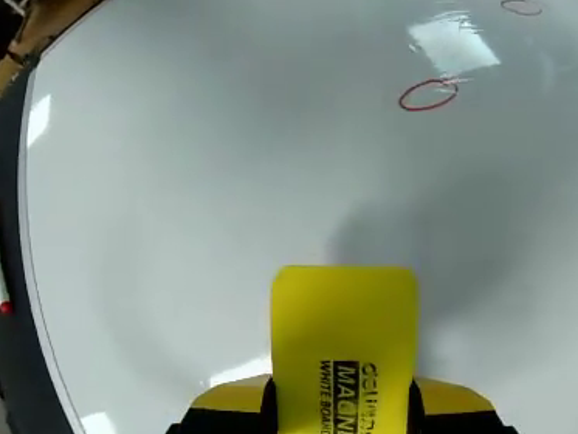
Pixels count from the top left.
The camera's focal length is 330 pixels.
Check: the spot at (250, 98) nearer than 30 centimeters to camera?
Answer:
Yes
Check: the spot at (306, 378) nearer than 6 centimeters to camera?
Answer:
No
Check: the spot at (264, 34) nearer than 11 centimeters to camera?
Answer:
No
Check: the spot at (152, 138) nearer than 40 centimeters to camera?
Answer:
Yes
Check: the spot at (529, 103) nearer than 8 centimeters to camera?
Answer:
No
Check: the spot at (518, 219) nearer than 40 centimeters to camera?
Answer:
Yes
